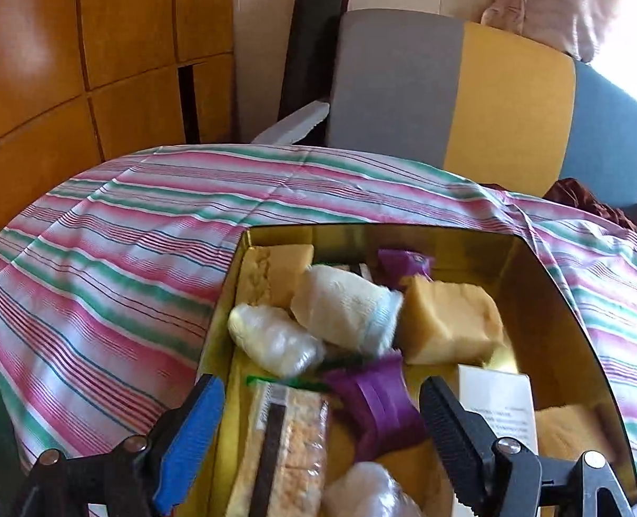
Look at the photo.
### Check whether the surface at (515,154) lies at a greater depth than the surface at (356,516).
Yes

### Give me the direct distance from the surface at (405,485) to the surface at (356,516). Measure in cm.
5.8 centimetres

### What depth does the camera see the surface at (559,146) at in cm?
74.9 centimetres

